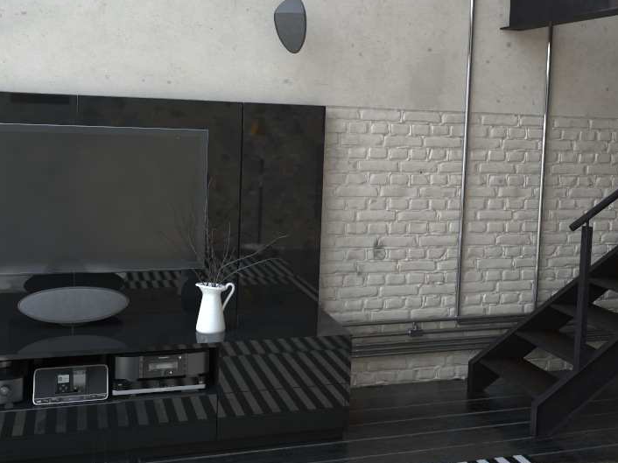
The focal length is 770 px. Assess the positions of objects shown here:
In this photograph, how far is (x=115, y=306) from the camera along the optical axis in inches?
159

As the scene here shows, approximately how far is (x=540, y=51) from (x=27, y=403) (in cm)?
359

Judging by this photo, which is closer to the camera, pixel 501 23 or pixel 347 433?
pixel 347 433

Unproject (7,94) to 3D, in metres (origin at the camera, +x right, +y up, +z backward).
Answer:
(-1.52, 0.69, -3.96)

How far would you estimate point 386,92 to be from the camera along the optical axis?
462 cm

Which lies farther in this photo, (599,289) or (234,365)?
(599,289)

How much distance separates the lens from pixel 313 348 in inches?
157

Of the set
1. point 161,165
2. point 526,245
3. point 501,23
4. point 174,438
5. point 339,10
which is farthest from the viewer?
point 526,245

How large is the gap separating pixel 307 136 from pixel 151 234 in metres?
1.03

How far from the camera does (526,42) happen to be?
4.83m

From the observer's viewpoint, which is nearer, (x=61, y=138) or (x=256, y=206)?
(x=61, y=138)

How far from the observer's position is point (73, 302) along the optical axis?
13.0ft

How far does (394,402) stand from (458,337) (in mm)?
653

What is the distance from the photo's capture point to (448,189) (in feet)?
15.9

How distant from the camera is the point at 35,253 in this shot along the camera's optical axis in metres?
4.06

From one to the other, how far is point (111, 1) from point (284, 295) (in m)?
1.89

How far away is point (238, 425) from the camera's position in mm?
3938

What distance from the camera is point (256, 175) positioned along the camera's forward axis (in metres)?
4.38

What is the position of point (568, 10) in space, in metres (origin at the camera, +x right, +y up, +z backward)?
(1.45, 1.23, -4.18)

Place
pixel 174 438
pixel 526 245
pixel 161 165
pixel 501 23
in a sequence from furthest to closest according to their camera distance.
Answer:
pixel 526 245
pixel 501 23
pixel 161 165
pixel 174 438

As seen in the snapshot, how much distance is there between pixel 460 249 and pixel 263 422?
1.72 m

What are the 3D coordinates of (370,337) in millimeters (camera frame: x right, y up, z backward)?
(381, -646, -4809)

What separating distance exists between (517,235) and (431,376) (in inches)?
42.2
